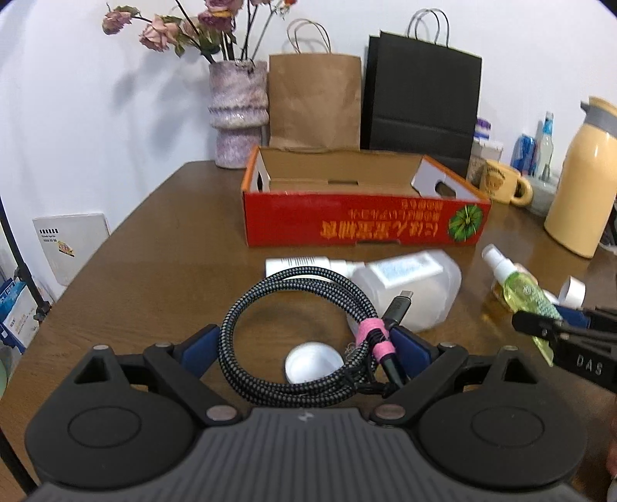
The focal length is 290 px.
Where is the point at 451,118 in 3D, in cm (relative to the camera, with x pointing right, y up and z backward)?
(32.2, 31.0, -53.0)

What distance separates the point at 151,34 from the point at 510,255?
69.1 centimetres

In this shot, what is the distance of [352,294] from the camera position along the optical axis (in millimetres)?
159

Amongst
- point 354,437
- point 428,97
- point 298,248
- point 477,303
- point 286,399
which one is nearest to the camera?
point 354,437

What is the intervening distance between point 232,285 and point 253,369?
104 mm

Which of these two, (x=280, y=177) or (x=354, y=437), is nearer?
(x=354, y=437)

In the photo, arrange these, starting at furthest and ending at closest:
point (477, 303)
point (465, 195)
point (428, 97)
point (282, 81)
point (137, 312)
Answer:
point (282, 81) > point (428, 97) > point (465, 195) > point (477, 303) > point (137, 312)

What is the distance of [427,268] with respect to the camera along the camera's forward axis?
0.677ft

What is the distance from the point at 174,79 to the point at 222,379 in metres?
0.707

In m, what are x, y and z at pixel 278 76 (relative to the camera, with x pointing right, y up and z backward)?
(-0.063, 0.402, -0.547)

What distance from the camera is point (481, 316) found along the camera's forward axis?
0.253 metres

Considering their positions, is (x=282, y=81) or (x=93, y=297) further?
(x=282, y=81)

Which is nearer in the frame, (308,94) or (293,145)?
(308,94)

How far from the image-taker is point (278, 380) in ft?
0.640

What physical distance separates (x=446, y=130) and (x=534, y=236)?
0.299 meters

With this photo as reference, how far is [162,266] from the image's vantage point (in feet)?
0.992

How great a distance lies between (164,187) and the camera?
50.7cm

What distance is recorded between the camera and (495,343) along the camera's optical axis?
22.2cm

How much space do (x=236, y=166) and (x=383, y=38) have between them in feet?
1.384

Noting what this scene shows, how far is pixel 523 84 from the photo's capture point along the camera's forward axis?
54.6cm

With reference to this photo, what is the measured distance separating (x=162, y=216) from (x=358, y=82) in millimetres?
490

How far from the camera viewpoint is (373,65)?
1.659 ft

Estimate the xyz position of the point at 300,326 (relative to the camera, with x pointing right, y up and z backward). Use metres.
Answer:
(-0.006, -0.059, -0.241)
